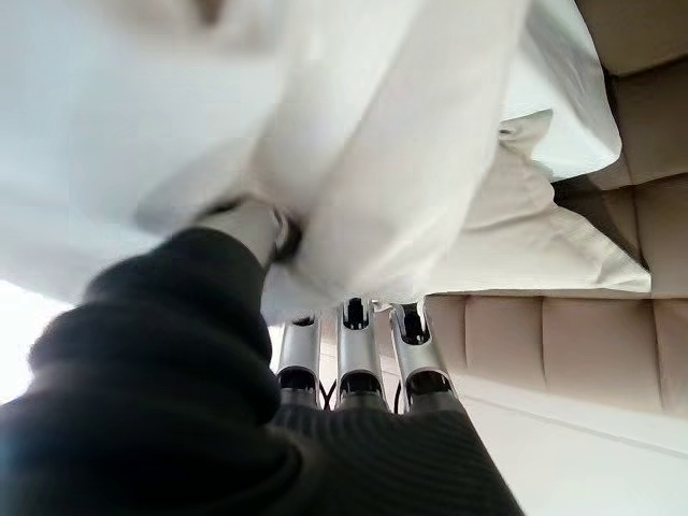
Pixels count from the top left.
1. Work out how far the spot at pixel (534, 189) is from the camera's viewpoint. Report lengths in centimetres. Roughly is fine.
58 cm
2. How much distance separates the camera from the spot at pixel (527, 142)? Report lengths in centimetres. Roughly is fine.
53 cm
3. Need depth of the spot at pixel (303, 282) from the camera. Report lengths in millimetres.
111 mm
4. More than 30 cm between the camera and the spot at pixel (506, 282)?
yes
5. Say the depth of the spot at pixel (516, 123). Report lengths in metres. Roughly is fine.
0.51 m
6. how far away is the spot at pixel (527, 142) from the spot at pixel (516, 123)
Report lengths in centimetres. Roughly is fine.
4 cm
